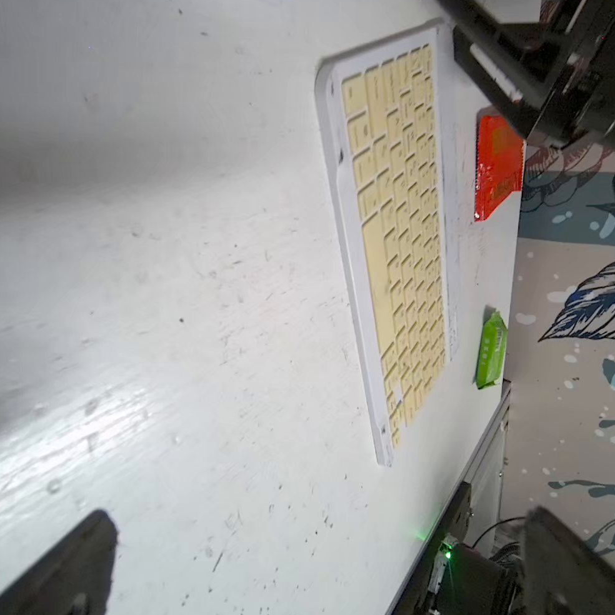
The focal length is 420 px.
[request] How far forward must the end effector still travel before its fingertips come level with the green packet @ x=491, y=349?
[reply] Approx. 12.7 inches.
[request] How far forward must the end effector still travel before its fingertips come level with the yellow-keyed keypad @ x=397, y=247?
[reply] Approx. 7.5 inches.
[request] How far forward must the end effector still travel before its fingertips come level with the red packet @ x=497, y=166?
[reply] Approx. 12.6 inches.
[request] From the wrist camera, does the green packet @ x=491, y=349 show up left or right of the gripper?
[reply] Right.
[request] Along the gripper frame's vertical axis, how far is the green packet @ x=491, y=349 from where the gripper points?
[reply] 7.0 inches down.
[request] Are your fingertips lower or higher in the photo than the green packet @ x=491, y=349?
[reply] Lower.
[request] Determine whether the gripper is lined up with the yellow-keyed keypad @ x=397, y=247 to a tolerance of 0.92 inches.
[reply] No.
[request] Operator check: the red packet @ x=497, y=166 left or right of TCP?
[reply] Right.
